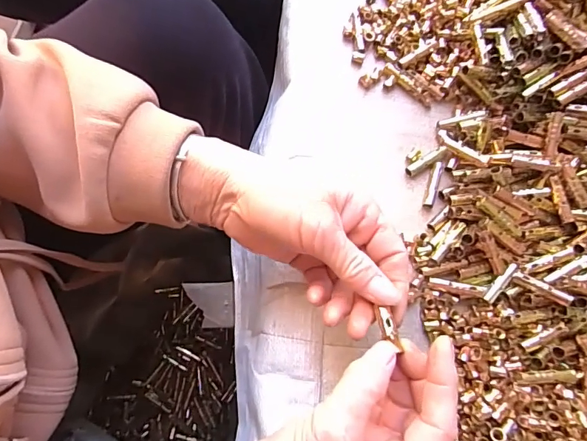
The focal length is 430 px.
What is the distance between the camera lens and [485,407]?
0.969ft

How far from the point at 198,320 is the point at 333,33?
0.437 meters

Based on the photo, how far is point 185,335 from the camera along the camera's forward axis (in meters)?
0.618

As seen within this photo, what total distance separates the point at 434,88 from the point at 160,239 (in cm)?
35.2

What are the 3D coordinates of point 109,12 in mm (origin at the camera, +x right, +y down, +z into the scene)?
(-127, -143, 296)

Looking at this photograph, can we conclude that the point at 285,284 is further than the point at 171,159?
Yes

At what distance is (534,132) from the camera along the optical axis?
0.353 m

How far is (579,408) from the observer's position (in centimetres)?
28.5

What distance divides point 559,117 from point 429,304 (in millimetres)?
179

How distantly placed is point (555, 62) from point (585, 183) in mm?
101

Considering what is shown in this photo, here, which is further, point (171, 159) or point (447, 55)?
point (447, 55)

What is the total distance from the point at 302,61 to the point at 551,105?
208mm

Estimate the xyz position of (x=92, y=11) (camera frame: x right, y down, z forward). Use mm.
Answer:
(-139, -144, 296)

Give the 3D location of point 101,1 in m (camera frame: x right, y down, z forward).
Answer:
(-0.133, -0.152, 0.297)

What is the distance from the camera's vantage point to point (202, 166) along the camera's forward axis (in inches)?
10.37

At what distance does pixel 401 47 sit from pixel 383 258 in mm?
213

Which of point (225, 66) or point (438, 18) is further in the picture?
point (438, 18)

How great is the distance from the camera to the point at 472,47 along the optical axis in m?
0.371

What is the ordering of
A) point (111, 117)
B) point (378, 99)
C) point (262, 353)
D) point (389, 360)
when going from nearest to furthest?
1. point (389, 360)
2. point (111, 117)
3. point (262, 353)
4. point (378, 99)

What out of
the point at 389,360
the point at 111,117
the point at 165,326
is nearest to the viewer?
the point at 389,360

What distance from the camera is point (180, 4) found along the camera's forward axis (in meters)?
0.310

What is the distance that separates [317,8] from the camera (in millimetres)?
384

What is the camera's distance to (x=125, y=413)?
1.941 ft
